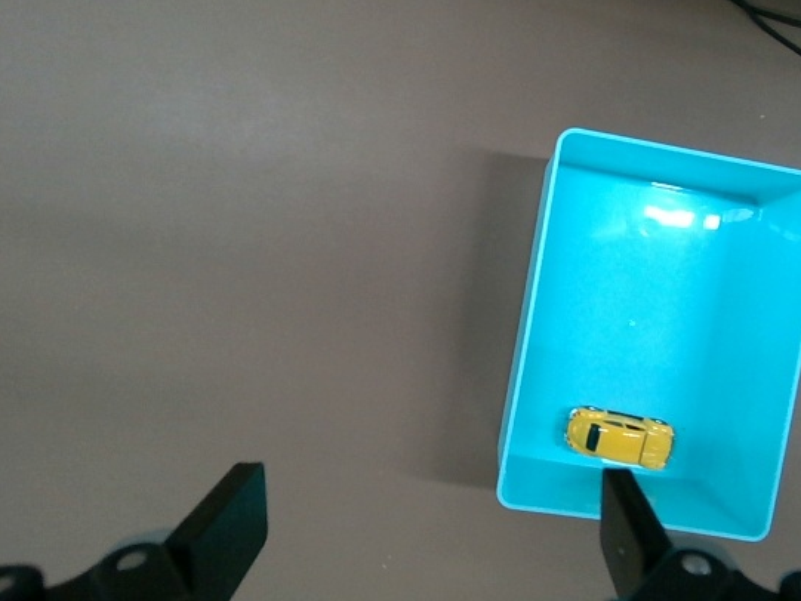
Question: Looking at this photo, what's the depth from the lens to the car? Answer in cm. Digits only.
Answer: 55.1

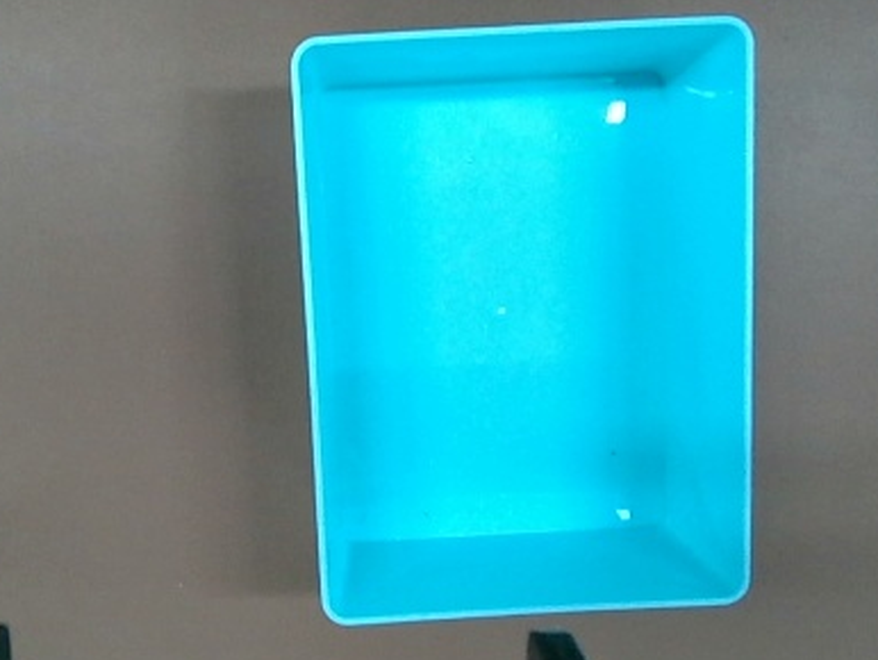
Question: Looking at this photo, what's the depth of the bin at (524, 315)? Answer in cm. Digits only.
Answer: 56.6

